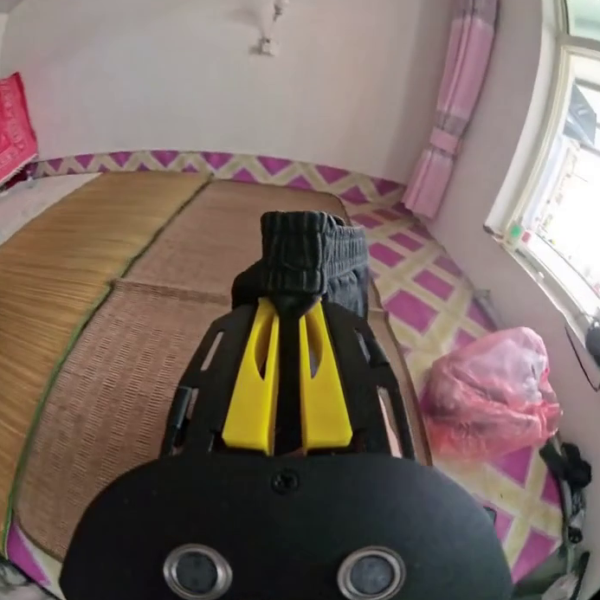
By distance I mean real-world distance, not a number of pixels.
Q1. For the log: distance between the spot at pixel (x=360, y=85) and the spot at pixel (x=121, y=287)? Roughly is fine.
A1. 234 centimeters

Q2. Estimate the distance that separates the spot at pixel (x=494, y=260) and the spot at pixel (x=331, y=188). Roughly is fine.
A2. 155 centimeters

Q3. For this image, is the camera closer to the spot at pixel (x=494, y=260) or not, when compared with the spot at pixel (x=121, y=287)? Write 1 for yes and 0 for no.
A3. 0

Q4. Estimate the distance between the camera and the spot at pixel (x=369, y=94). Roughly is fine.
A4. 169 centimeters

